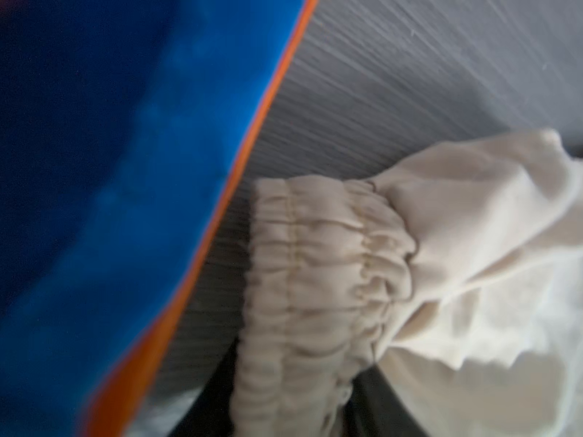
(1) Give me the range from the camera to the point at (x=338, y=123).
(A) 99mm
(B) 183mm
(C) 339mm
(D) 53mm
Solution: A
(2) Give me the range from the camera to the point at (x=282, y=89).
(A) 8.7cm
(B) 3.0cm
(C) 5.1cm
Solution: A
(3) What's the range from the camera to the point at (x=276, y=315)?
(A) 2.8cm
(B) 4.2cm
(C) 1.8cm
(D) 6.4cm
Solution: D
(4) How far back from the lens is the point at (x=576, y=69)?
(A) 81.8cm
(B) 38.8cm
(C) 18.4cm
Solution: C
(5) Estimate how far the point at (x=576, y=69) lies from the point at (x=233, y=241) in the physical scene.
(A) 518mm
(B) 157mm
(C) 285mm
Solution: C
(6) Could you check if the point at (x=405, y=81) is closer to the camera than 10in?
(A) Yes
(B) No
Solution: A
